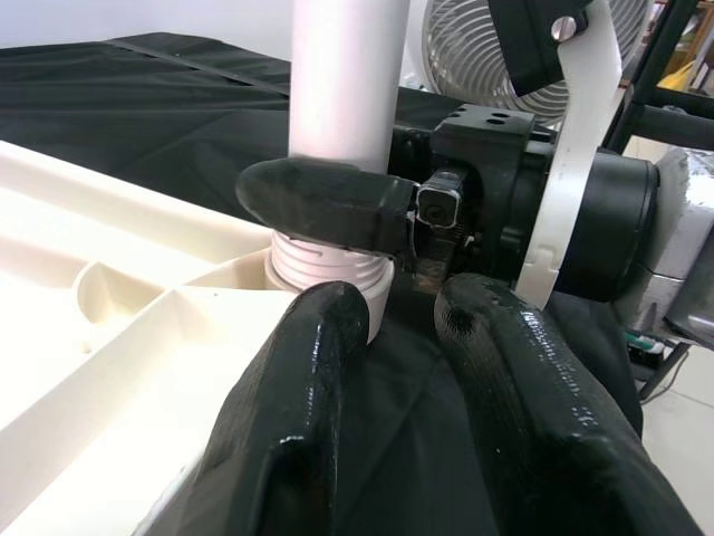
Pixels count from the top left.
**Depth to the spot at (345, 302), please.**
3.5 in.

**Which is the more faraway one, the spot at (357, 194) or the spot at (450, 331)?**
The spot at (357, 194).

**Distance of the spot at (260, 254) from the lens?**
6.9 in.

